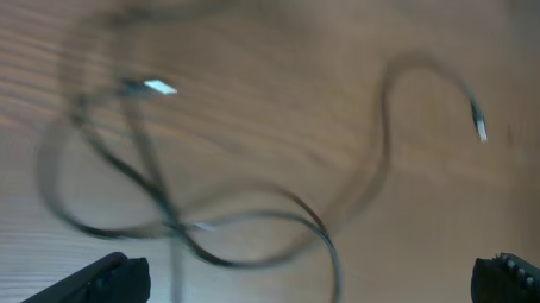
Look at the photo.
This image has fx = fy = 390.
Tell me how much more distant the spot at pixel x=537, y=61 is than the spot at pixel x=391, y=277. (Unit: millimetres) Answer: Approx. 98 mm
What depth does the camera see the spot at pixel x=163, y=130 at, in millimetres? Answer: Approx. 356 mm
what's the real distance the spot at pixel x=537, y=61 to the spot at pixel x=391, y=277
(Unit: millimetres) Answer: Approx. 383 mm
Range to the spot at pixel x=209, y=140, in millimetres? Answer: Approx. 368 mm
How far apart, point to point, are the spot at pixel x=101, y=103 and the spot at pixel x=292, y=122, in millimetres? Answer: Approx. 172 mm
quick check: the spot at pixel x=292, y=122 or the spot at pixel x=55, y=54 closer to cam? Answer: The spot at pixel x=55, y=54
